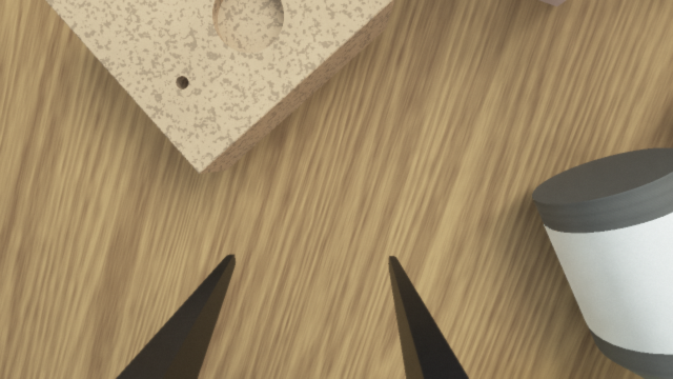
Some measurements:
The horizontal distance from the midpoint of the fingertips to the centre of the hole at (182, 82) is 0.098m.
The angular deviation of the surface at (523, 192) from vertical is 90°.
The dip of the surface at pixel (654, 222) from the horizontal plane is 11°.
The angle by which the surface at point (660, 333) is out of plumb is 55°.
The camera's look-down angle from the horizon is 84°.
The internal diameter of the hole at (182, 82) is 0.006m.
